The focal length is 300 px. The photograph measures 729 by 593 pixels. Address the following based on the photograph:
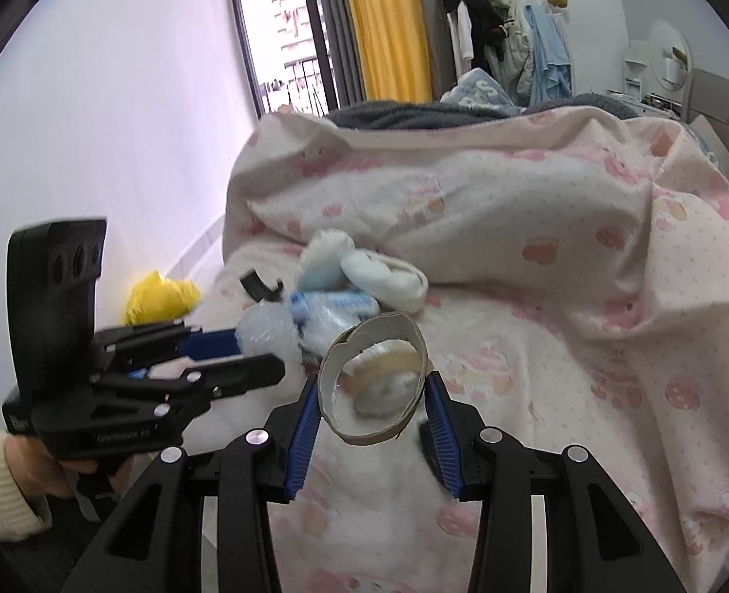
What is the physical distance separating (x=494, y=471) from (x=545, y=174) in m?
0.21

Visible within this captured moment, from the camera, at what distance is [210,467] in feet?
0.21

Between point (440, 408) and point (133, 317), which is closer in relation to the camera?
point (440, 408)

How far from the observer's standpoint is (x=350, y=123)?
14.59 inches

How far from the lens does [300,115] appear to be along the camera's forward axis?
0.36 meters

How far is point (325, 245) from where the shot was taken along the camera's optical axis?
26.4 centimetres

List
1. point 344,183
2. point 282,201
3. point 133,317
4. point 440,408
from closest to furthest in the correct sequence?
1. point 440,408
2. point 344,183
3. point 282,201
4. point 133,317

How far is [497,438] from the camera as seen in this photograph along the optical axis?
7.3 centimetres

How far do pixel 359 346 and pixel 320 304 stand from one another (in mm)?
100

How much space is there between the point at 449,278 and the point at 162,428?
0.25 meters

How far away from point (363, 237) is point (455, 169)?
0.11 meters

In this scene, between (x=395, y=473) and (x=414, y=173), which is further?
(x=414, y=173)

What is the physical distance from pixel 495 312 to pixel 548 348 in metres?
0.06

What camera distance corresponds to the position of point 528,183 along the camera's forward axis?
192 millimetres

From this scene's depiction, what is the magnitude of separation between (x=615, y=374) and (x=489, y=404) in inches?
4.52

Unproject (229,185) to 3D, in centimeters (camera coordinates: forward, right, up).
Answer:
(40.7, -20.9, 17.0)

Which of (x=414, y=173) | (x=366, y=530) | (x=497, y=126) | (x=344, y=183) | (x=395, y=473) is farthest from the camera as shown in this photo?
(x=344, y=183)

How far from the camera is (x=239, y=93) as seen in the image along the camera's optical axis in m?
1.72

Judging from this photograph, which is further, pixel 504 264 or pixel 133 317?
pixel 133 317

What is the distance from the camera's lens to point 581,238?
7.18 inches

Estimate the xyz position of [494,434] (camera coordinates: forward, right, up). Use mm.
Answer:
(75, 38, -40)

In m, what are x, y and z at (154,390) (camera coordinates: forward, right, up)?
(0.104, -0.093, -0.041)

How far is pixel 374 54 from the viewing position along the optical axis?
1421 millimetres
